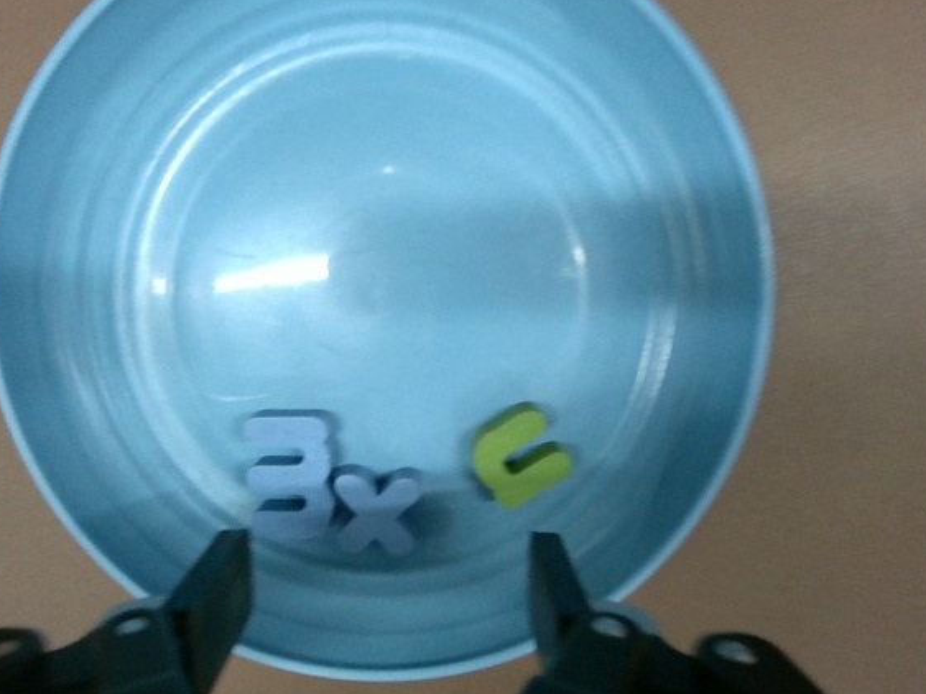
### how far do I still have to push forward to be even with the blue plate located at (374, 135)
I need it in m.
0.021 metres

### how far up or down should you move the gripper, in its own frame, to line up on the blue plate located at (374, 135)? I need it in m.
0.117 metres up

